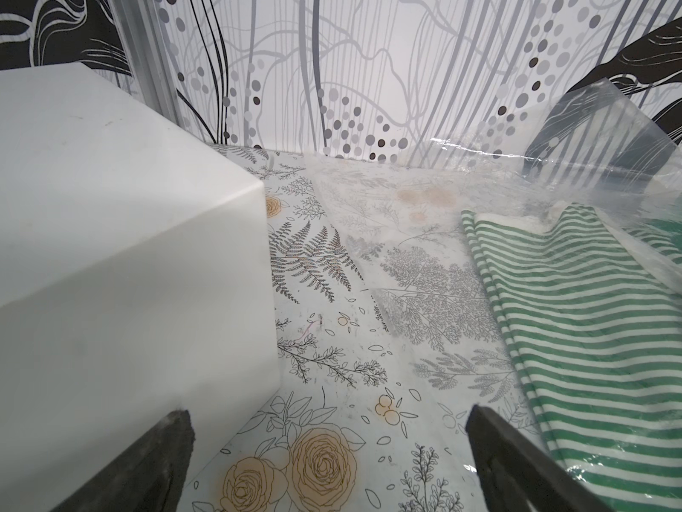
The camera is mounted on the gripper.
- So which is further, the spot at pixel [347, 131] or the spot at pixel [200, 480]?
= spot at pixel [347, 131]
- In this picture, how far from the camera is the spot at pixel [613, 443], in cm? Leave out the unit.
= 19.2
- Quick check: how far is the spot at pixel [613, 443] from the spot at pixel [579, 42], in cm? Leave out the unit.
= 39.9
- From where this photo was taken, how far away is the spot at pixel [107, 135], in cm? Leave out the unit.
= 10.2
- The spot at pixel [579, 42] vs the spot at pixel [399, 465]: how much deeper into the scene is the first, in cm? Leave out the unit.
= 18.9
- Does the gap between the lens and the spot at pixel [550, 304] exceed 10 centimeters? True or false?
= true
